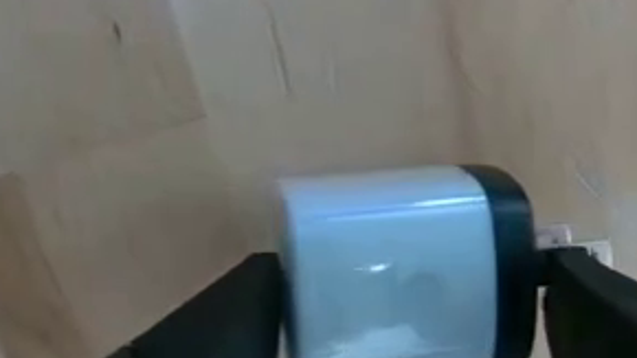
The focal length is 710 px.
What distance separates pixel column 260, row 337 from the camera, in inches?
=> 3.6 inches
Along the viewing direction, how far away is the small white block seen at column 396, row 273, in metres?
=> 0.098 metres
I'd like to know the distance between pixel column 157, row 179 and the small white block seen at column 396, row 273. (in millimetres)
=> 47 millimetres
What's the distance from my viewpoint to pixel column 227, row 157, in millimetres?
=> 123 millimetres
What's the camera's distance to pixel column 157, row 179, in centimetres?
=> 12.3 centimetres
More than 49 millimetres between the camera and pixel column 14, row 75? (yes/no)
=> yes
